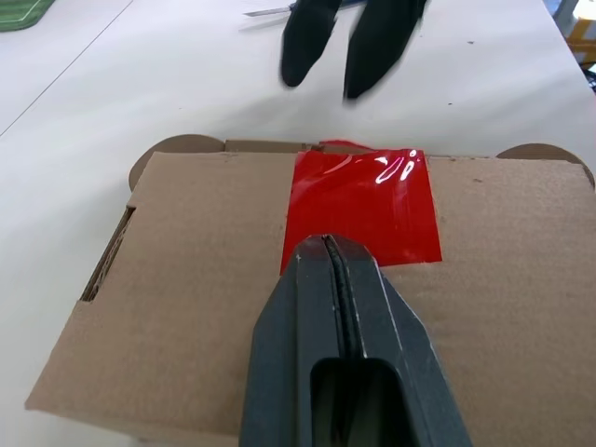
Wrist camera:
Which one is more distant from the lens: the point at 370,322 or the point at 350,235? Comparing the point at 350,235 and the point at 370,322, the more distant object is the point at 350,235.
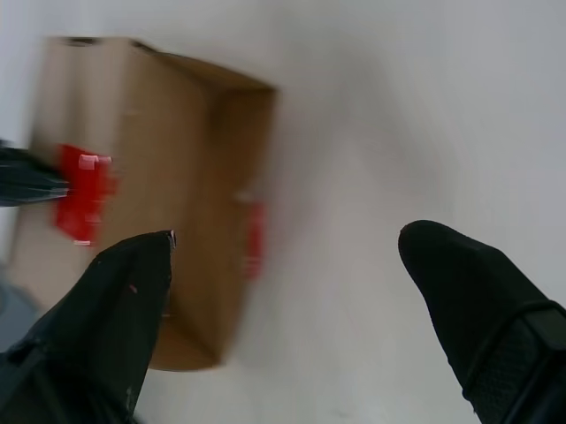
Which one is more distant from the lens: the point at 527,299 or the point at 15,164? Comparing the point at 15,164 and the point at 527,299, the more distant object is the point at 15,164.
